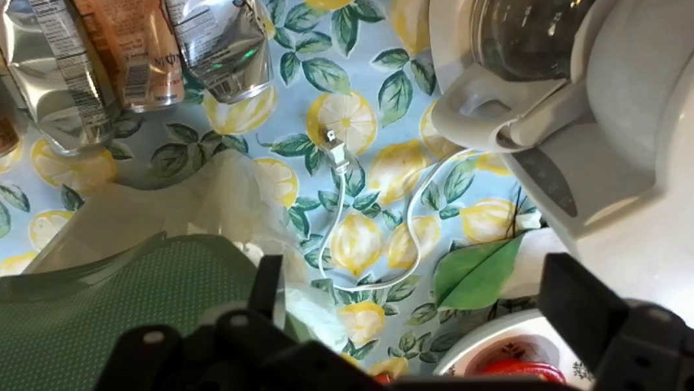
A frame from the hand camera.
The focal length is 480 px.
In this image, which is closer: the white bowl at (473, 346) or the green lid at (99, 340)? The green lid is closest.
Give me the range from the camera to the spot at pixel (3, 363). Roughly 23.0 centimetres from the viewpoint.
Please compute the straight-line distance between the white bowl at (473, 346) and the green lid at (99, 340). approx 52.9 centimetres
